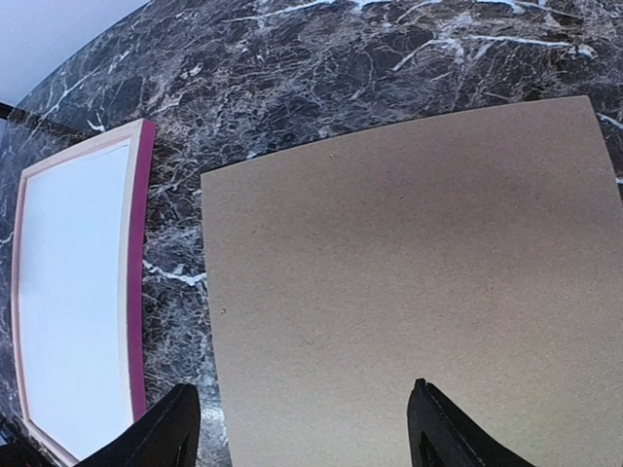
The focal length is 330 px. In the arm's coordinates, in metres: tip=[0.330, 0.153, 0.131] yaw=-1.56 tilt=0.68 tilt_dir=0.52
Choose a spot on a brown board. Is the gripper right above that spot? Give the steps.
Brown board: at (442, 250)
Where the gripper would land: (371, 339)
Error right in the picture: about 0.045 m
Error up in the picture: about 0.055 m
Picture right, in the arm's axes = (cos(yaw), sin(yaw)) = (cos(-1.56), sin(-1.56)) = (0.011, -1.000)
Picture up, in the arm's axes = (-sin(yaw), cos(yaw)) = (1.000, 0.011)
Move = error right * picture right + error up * picture up = 0.045 * (0.011, -1.000) + 0.055 * (1.000, 0.011) = (0.055, -0.044) m
Target = tip + move = (0.330, 0.153) + (0.055, -0.044) = (0.385, 0.109) m
Distance to move = sqrt(0.055^2 + (-0.044)^2) = 0.070 m
Lined up (within 0.02 m)? 0.070 >= 0.02, so no
